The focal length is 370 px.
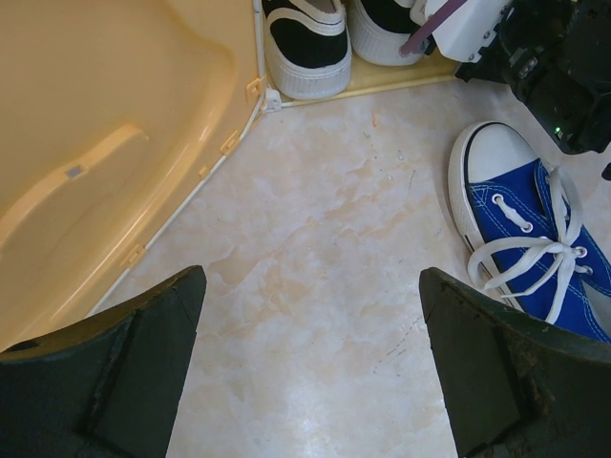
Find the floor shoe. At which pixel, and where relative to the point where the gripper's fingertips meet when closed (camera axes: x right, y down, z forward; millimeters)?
[525, 238], offset (174, -12, 152)

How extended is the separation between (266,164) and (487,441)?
0.955ft

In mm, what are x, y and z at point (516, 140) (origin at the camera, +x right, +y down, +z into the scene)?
(183, -79, 328)

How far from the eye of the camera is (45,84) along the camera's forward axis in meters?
0.153

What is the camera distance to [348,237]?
0.339 m

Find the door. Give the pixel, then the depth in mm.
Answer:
(95, 143), 200 mm

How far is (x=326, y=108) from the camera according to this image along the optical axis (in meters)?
0.363

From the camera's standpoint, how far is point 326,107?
36.3 centimetres

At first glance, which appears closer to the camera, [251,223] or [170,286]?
[170,286]

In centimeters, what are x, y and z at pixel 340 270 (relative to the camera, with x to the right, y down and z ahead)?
(2.7, 3.6, 33.2)

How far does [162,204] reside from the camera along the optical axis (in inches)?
10.90

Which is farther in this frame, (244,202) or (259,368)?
(244,202)

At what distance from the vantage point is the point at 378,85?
370 millimetres

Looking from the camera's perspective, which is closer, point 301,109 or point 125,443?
point 125,443

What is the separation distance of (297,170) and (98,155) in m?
0.178

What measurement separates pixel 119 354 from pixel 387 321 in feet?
0.887

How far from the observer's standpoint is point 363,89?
0.368 m

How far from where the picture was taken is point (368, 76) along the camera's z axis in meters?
0.369

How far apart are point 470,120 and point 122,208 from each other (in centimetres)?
32.9
